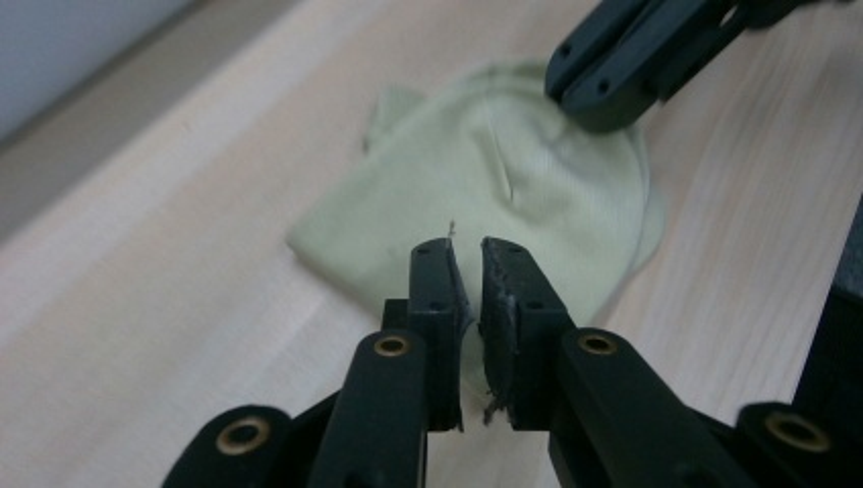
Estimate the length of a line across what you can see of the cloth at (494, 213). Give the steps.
Real size ≈ 9.5 cm
Opposite edges: (370, 129), (611, 292)
Size in pixels = sqrt((611 - 370)^2 + (292 - 129)^2) = 291 px
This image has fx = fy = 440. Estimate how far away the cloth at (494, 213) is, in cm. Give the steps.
Distance = focal length * real size / size in pixels = 440 * 9.5 / 291 = 14.4 cm
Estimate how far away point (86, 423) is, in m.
0.115
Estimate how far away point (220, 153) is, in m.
0.152
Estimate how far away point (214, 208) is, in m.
0.143
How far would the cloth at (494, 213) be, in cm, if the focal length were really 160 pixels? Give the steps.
Distance = focal length * real size / size in pixels = 160 * 9.5 / 291 = 5.2 cm
